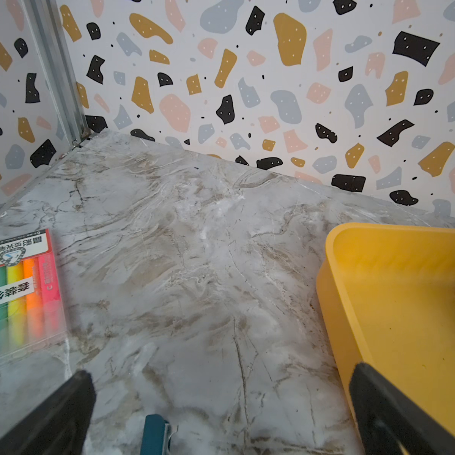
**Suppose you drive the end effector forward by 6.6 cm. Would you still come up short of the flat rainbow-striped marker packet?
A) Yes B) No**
A)

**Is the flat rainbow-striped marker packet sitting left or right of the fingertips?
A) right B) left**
B)

